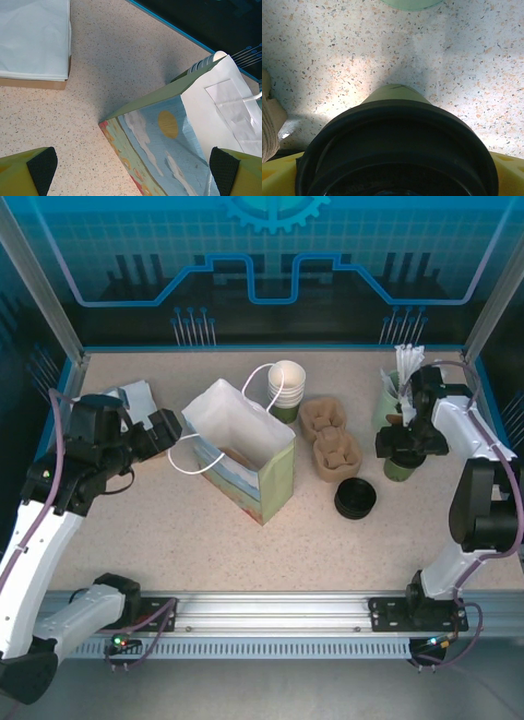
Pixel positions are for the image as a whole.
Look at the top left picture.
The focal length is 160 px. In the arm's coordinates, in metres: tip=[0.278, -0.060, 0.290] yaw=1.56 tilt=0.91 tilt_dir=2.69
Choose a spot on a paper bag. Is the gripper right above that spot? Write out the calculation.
Paper bag: pixel (163, 134)
Going straight down, the gripper lands at: (67, 151)
Gap right in the picture: about 0.068 m
Gap up in the picture: about 0.021 m
Picture right, in the arm's axes = (cos(yaw), sin(yaw)) = (cos(1.56), sin(1.56)) = (0.011, 1.000)
Picture up, in the arm's axes = (-sin(yaw), cos(yaw)) = (-1.000, 0.011)
Move = gap right * picture right + gap up * picture up = 0.068 * (0.011, 1.000) + 0.021 * (-1.000, 0.011) = (-0.020, 0.068) m
Target = tip + move = (0.278, -0.060) + (-0.020, 0.068) = (0.258, 0.008) m
Distance to move = sqrt((-0.020)^2 + 0.068^2) = 0.071 m
Lined up (within 0.02 m)? 0.071 >= 0.02, so no
